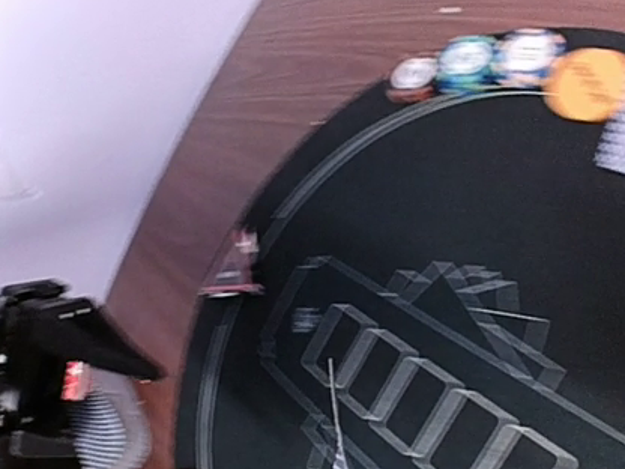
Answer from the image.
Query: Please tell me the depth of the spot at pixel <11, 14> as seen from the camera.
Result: ~0.524 m.
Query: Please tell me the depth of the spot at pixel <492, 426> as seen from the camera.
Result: ~0.221 m.
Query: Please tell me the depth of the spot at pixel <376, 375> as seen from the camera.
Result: ~0.282 m.
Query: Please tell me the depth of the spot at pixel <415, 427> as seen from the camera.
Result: ~0.251 m.
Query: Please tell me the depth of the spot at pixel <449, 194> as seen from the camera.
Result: ~0.291 m.
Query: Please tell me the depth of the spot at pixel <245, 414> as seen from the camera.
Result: ~0.349 m.
